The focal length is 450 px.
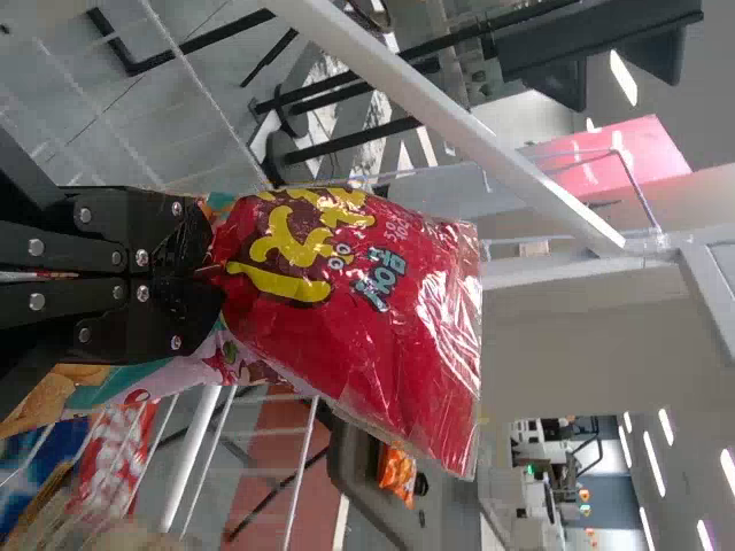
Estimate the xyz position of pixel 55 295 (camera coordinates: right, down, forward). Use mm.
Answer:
(-72, 5, 102)

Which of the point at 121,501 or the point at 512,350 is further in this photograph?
the point at 512,350

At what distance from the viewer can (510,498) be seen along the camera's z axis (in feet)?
18.340

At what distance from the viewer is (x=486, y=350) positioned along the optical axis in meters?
1.904

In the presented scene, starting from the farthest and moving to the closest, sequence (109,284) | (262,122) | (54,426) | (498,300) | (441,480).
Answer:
(262,122) → (498,300) → (441,480) → (54,426) → (109,284)

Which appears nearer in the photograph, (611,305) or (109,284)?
(109,284)

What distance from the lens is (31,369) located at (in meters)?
0.104

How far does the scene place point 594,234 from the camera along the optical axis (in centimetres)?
28.4

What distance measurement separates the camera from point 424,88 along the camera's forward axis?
0.769 feet

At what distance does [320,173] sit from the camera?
9.399ft

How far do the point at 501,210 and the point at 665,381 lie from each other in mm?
977

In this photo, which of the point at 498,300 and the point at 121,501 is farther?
the point at 498,300

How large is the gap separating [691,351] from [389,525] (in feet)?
4.466

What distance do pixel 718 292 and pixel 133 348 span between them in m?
0.293

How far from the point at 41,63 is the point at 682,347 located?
7.564 feet

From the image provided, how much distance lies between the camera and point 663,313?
163.0 centimetres

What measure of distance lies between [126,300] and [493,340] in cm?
185.1

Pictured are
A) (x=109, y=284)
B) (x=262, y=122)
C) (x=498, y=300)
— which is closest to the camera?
(x=109, y=284)

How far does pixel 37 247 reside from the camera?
0.097m

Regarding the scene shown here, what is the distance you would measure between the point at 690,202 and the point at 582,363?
77.0 cm

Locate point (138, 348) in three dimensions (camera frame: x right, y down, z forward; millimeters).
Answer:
(-67, 22, 128)

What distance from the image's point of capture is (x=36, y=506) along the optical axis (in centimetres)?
22.0

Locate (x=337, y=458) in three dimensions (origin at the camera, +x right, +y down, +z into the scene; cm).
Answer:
(-7.3, 38.4, 92.9)
